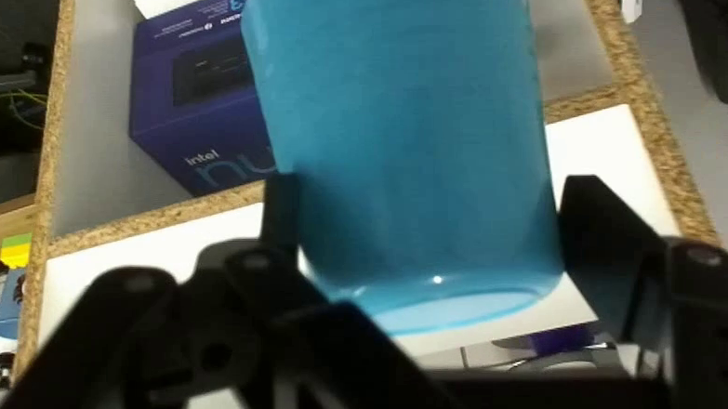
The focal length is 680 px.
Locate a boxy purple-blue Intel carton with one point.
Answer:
(193, 85)

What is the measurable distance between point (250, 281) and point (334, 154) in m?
0.047

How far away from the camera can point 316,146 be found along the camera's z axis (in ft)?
0.508

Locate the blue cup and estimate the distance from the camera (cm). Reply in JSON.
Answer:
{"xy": [403, 76], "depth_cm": 15.0}

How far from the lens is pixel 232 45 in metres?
0.467

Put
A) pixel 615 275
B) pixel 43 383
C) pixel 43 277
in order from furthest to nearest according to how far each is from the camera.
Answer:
pixel 43 277 > pixel 615 275 > pixel 43 383

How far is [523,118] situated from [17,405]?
0.119 m

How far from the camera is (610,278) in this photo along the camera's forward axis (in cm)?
14.1

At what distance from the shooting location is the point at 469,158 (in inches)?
5.80

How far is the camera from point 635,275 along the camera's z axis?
134 mm

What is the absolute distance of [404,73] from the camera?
0.491ft

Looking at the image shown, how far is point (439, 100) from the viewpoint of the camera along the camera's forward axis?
5.87 inches

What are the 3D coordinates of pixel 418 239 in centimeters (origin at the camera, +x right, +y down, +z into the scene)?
(1.1, 0.7, 14.2)

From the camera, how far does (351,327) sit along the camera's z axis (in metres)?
0.095

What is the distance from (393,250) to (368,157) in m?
0.021

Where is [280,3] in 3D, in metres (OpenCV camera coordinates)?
(-0.021, -0.049, 0.165)

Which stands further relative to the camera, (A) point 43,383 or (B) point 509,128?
(B) point 509,128

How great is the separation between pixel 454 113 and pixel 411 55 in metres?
0.016

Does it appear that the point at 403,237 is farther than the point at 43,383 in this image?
Yes
